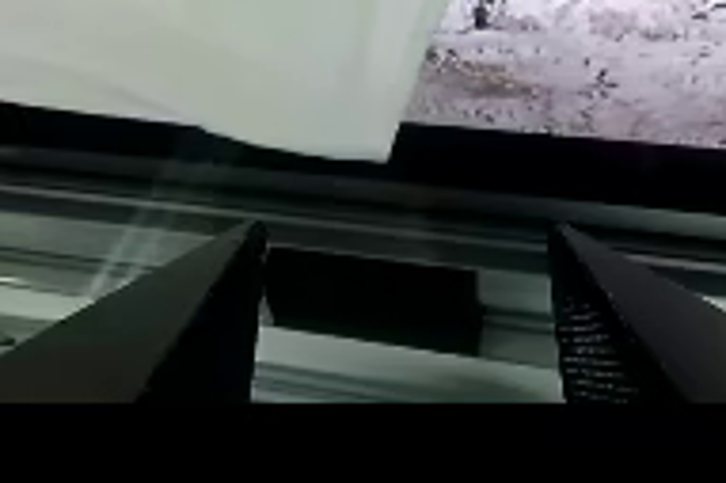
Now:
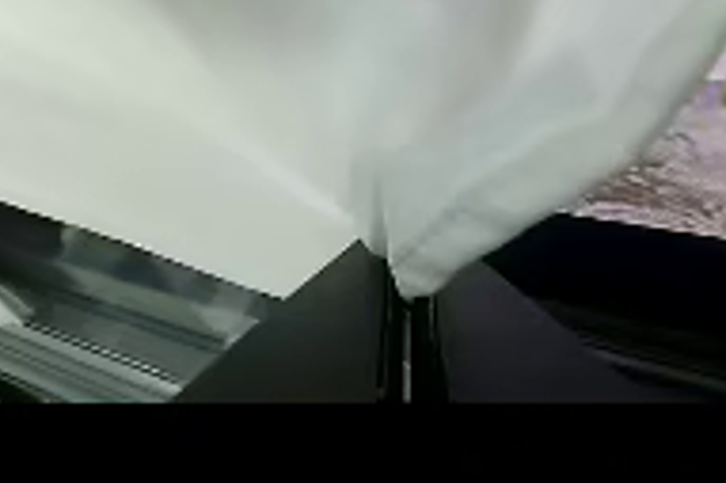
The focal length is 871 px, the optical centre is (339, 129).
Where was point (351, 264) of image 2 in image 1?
on the gripper
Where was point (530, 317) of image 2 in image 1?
on the gripper
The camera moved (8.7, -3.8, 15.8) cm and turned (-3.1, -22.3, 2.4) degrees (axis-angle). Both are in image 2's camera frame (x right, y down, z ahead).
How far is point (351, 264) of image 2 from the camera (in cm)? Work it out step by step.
In image 1: it moves with the camera, so can't triangulate
Depth by eye ~ 14.8 cm
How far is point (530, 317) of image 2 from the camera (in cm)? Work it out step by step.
In image 1: it moves with the camera, so can't triangulate
Depth by eye ~ 12.8 cm
